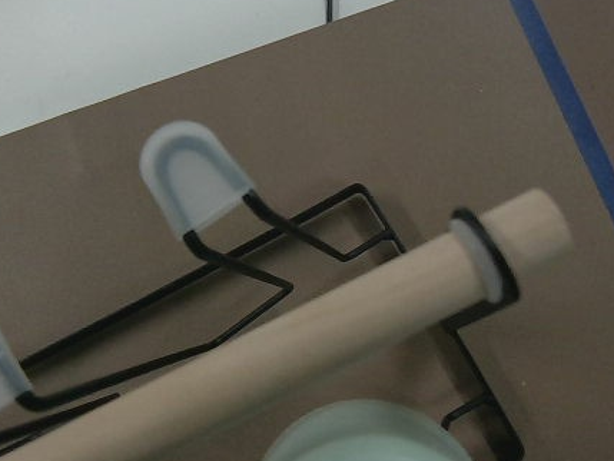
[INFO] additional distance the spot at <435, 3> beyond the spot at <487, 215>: 8.0 inches.
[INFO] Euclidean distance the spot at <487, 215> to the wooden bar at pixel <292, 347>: 1.7 inches.
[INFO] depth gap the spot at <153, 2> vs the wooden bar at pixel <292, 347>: 13.4 inches.
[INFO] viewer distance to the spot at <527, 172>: 12.0 inches.
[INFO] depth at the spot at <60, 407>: 12.0 inches.
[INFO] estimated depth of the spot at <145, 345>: 12.1 inches.
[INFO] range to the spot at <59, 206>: 12.9 inches.
